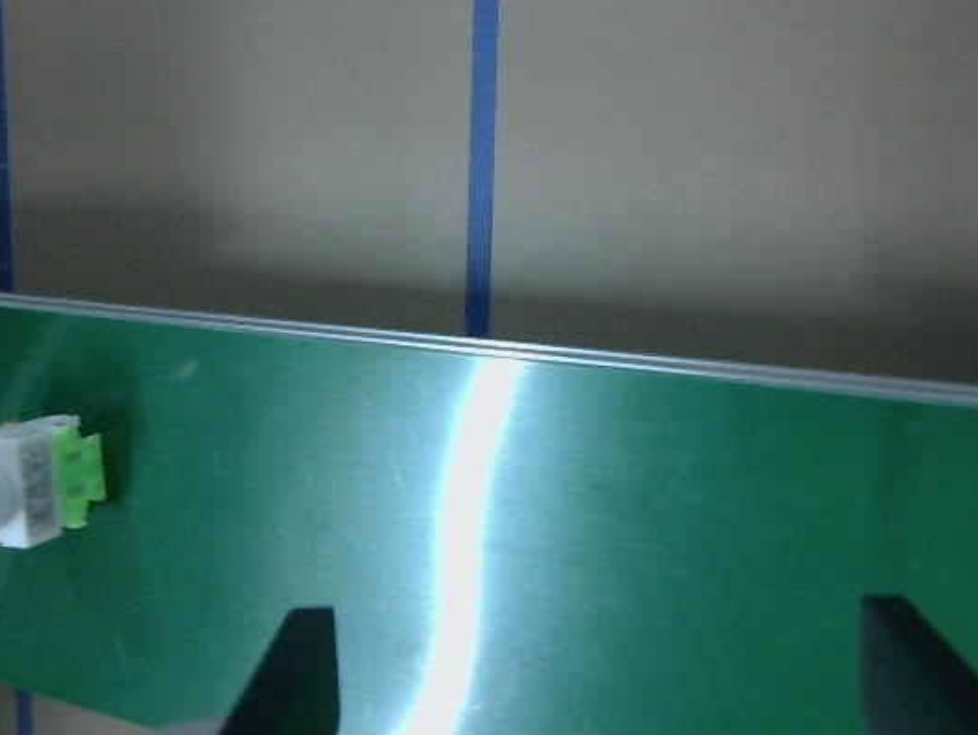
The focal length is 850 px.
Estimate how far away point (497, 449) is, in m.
0.262
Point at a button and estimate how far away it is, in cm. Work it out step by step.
Location: (15, 484)
Endpoints: (10, 425), (23, 550)
Span in the image = sqrt((23 - 10)**2 + (550 - 425)**2) = 126 px
True span ~ 4.2 cm
Distance = focal length * true span / span in the image = 850 * 4.2 / 126 = 28.3 cm
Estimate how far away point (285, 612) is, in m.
0.293
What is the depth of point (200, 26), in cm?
35.2
